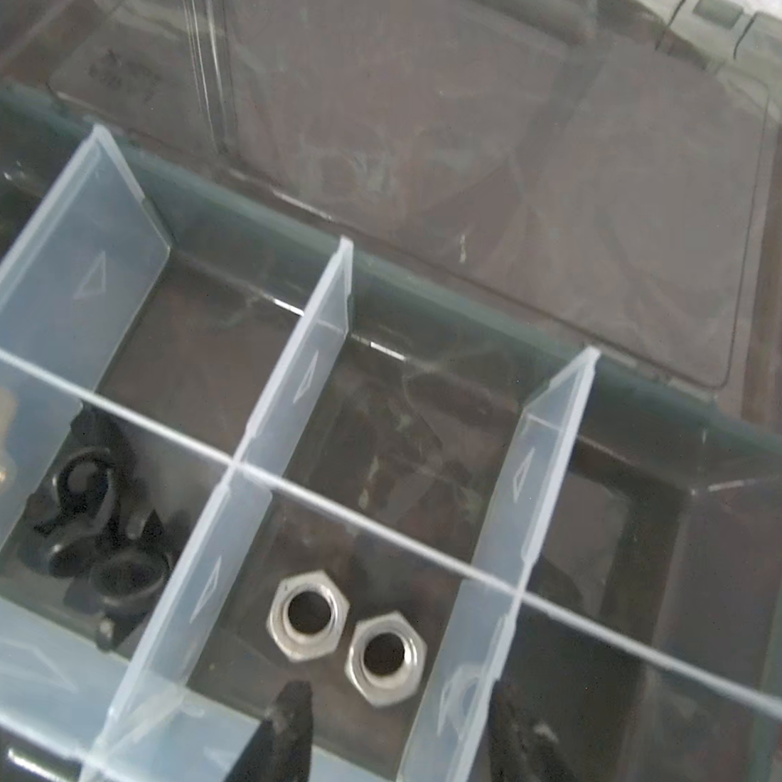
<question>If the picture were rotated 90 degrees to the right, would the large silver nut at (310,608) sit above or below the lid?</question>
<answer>above</answer>
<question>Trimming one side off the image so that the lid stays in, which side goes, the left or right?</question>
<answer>left</answer>
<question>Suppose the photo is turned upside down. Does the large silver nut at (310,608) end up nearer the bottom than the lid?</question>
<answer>no</answer>
